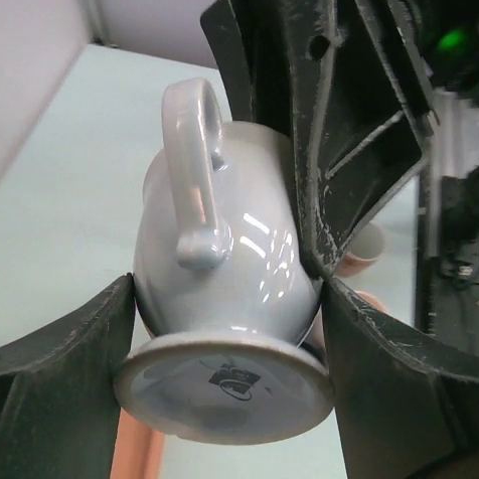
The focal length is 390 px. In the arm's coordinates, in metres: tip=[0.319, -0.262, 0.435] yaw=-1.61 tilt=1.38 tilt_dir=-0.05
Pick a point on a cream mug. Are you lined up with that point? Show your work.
Cream mug: at (228, 298)
Spot straight below the gripper: (228, 285)
Error right in the image ≈ -0.001 m
Error up in the image ≈ -0.020 m
Image right, in the arm's axes = (cos(yaw), sin(yaw)) = (cos(-1.61), sin(-1.61)) = (-0.039, -0.999)
Image up, in the arm's axes = (-sin(yaw), cos(yaw)) = (0.999, -0.039)
Move = error right × image right + error up × image up = -0.001 × (-0.039, -0.999) + (-0.020) × (0.999, -0.039) = (-0.020, 0.002) m
New position = tip + move = (0.319, -0.262) + (-0.020, 0.002) = (0.299, -0.260) m
Distance to move = √((-0.020)² + 0.002²) = 0.02010 m
Lined up (within 0.02 m)? 0.02010 ≥ 0.02, so no
